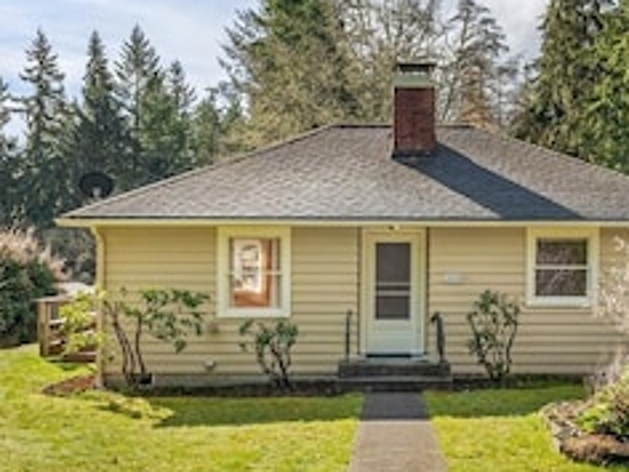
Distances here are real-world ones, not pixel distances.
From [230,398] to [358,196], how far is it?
3721mm

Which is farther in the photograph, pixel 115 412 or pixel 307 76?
pixel 307 76

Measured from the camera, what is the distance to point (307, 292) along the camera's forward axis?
13.4 m

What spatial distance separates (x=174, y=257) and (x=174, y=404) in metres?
2.46

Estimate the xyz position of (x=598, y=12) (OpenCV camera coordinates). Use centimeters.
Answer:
(889, -699, 2570)

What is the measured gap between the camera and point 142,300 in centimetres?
1325

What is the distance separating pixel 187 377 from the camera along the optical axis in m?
13.5

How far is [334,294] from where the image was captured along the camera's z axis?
44.1 ft

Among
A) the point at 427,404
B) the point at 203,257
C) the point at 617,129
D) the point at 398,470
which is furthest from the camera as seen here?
the point at 617,129

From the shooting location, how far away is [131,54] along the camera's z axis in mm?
50452

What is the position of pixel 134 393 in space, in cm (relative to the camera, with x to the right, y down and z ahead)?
(-259, 230, 1294)

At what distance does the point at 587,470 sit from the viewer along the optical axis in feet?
24.9

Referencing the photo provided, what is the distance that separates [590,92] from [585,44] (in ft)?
5.42

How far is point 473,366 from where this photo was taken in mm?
13221

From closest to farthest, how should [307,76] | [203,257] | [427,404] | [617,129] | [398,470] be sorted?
1. [398,470]
2. [427,404]
3. [203,257]
4. [617,129]
5. [307,76]

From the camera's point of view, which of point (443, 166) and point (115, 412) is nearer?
point (115, 412)

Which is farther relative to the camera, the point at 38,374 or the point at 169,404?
the point at 38,374

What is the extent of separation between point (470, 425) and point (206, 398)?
4.20 m

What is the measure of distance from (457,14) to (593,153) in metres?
7.18

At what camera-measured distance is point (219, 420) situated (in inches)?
428

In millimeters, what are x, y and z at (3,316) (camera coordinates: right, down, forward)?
(-7380, 1913, 21549)

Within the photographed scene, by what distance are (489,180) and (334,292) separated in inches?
132

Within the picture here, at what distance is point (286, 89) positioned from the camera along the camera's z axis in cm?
2809
